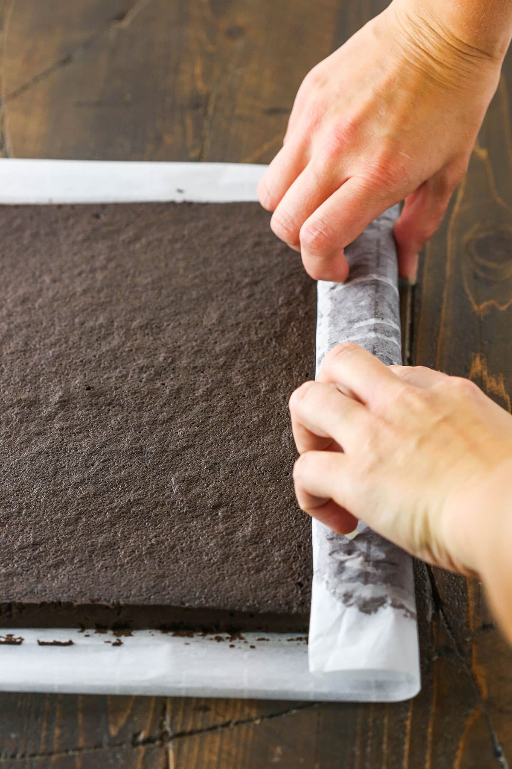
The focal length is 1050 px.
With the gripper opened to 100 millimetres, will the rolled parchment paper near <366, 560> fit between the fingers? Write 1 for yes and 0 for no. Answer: 1
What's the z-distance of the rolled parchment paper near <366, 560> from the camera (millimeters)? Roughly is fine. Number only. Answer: 577
